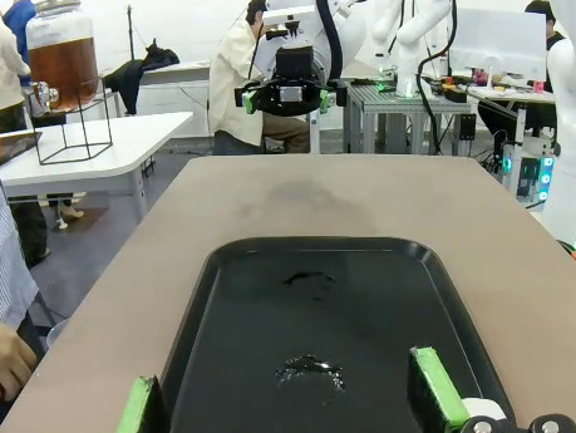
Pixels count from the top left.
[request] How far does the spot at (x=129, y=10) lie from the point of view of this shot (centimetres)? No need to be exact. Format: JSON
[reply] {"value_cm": 374}
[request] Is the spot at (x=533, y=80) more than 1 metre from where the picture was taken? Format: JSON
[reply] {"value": true}
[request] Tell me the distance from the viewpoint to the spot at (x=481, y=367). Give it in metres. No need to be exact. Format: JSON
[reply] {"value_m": 0.35}
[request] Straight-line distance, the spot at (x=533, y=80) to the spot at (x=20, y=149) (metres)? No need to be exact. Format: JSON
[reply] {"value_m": 2.60}
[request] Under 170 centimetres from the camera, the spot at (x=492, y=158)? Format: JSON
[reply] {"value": false}
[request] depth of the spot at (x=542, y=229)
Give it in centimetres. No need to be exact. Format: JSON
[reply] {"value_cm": 61}
